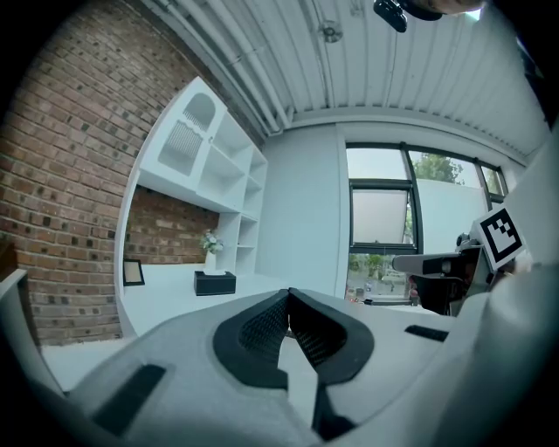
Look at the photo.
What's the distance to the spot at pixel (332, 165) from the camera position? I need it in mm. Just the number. 1382
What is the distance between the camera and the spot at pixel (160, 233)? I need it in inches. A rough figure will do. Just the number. 26
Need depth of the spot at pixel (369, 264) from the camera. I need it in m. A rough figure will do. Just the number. 1.53
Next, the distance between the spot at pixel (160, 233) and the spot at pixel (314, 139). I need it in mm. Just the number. 1882
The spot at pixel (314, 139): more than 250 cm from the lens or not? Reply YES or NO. NO
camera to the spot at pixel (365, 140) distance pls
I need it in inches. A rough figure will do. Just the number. 61
